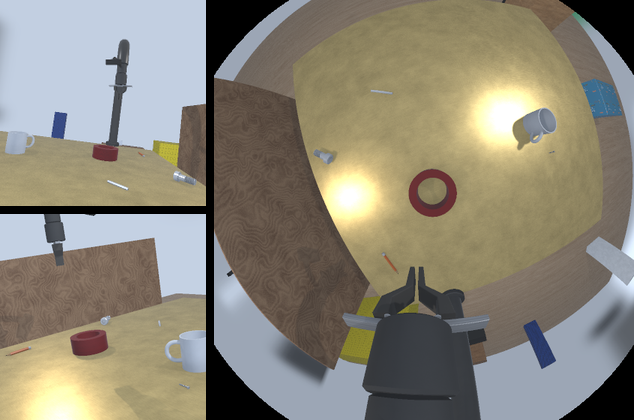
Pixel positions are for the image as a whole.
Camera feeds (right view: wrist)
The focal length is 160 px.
- how much to nudge the hand left or right for the roll of tape
Give it in meters. Round it.
- Probably 0.03 m right.
- what in-plane offset gets the end effector aligned with the bolt at column 324, row 157 in the wrist cam view
Give it in meters. Round it.
- Jog 0.27 m left and 0.16 m up.
- in gripper frame, up/down to the roll of tape? Give it in meters. Round it.
- 0.01 m up in the wrist view.
- How far must the fingertips go to be at the pencil? Give it in meters. Round it.
- Around 0.34 m to the pencil.
